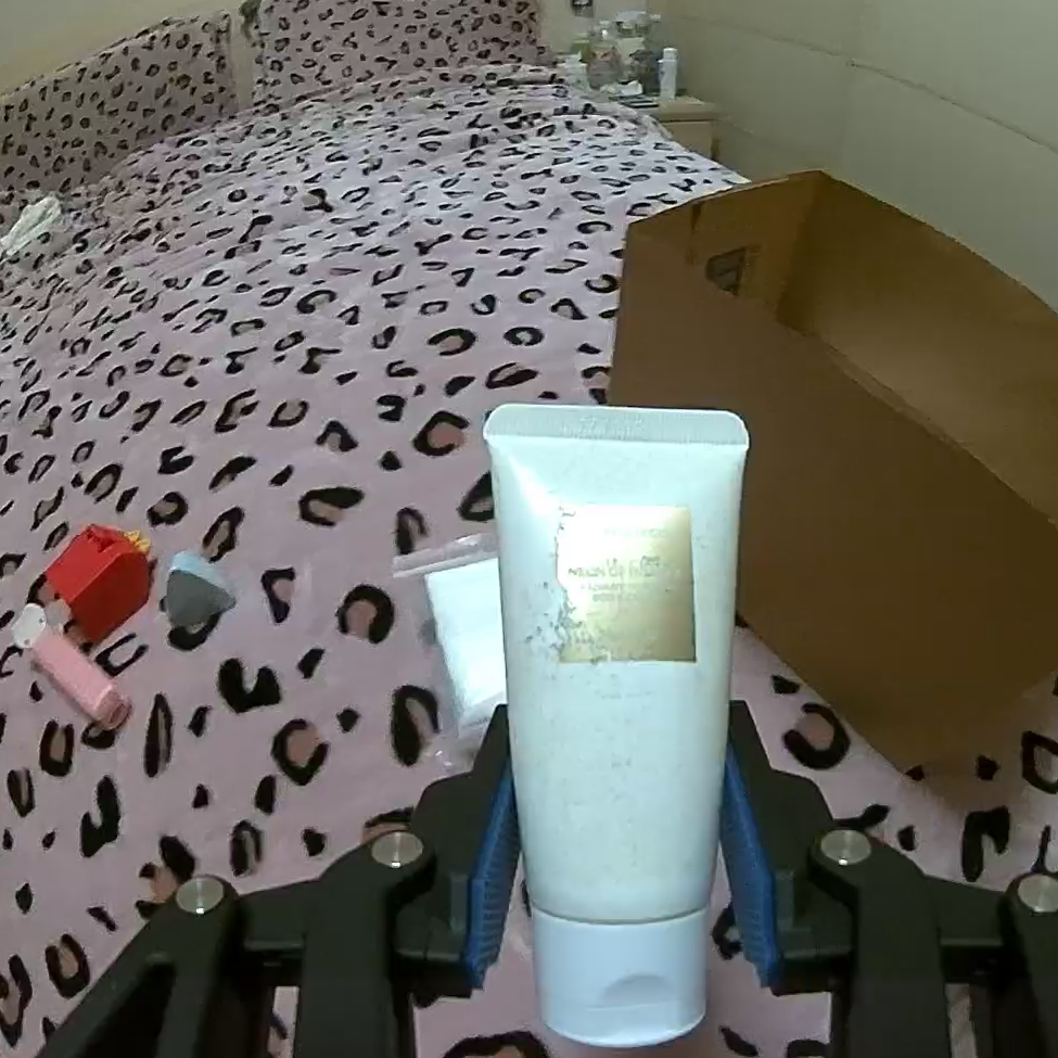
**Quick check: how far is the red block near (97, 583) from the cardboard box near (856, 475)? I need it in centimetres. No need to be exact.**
Roughly 39 cm.

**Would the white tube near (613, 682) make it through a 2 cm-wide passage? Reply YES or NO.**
NO

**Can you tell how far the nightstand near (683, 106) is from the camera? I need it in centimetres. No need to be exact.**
Somewhere near 149 cm.

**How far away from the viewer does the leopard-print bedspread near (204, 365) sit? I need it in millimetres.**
About 467 mm from the camera.

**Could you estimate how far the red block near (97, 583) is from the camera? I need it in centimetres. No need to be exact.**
Around 29 cm.

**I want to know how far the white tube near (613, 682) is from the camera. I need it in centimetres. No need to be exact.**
About 9 cm.

